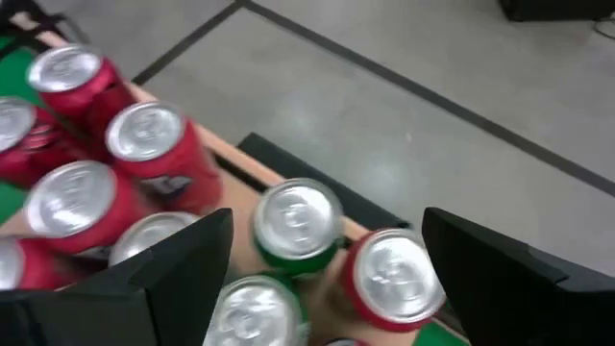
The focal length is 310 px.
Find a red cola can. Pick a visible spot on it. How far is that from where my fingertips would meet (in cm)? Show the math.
Where the fingertips would meet: at (335, 225), depth: about 10.9 cm
Red cola can: at (155, 145), depth: about 22.8 cm
Ahead = object depth - fingertip depth = 22.8 - 10.9 = 11.9 cm
Right of the fingertips: about -12.1 cm
Down from the fingertips: about -3.8 cm
Straight-line distance = sqrt(ahead^2 + right^2 + down^2) = sqrt(11.9^2 + (-12.1)^2 + (-3.8)^2) = 17.4 cm
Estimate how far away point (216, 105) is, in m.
1.512
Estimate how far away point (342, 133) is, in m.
1.438
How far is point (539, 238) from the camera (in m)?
1.218
